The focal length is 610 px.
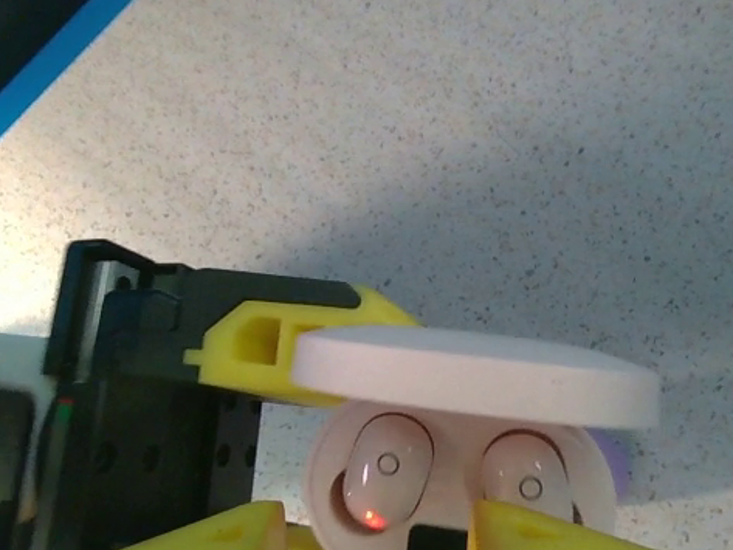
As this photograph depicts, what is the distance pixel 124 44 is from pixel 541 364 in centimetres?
57.1

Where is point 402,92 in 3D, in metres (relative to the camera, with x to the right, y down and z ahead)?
(0.025, -0.127, 0.431)

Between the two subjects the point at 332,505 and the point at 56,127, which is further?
the point at 56,127

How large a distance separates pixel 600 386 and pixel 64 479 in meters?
0.112

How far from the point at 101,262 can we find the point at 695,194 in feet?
1.036

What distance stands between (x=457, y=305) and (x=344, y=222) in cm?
9.8

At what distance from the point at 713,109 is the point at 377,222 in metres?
0.209

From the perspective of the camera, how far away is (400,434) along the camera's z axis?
0.369ft

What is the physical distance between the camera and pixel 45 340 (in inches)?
5.64

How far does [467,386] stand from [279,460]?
0.961 ft

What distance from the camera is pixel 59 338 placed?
14.1cm

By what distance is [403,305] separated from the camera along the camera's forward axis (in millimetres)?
366

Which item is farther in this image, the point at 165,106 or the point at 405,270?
the point at 165,106

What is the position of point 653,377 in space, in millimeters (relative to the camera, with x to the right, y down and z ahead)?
(42, 15, 88)

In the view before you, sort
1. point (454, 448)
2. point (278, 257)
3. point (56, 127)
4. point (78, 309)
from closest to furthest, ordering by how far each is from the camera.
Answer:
point (454, 448) < point (78, 309) < point (278, 257) < point (56, 127)

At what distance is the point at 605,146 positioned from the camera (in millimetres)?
367

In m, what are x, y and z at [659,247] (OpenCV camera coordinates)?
(0.161, -0.015, 0.333)

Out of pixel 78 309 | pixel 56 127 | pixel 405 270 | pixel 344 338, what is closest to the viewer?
pixel 344 338

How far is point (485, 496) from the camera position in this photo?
0.108 metres

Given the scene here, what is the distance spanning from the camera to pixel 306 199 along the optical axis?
0.420 metres

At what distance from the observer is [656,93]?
14.59 inches

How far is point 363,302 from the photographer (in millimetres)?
134

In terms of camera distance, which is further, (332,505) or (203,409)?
(203,409)
